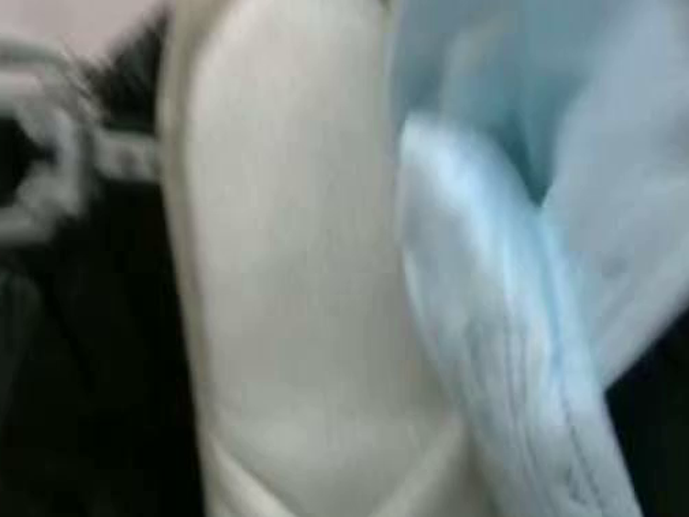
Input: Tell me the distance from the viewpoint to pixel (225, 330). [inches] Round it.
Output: 8 inches.
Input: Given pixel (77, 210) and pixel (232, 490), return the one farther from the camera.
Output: That would be pixel (77, 210).
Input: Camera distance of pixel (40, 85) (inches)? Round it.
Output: It's 9 inches away.
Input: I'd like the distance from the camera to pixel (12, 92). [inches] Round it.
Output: 9 inches from the camera.
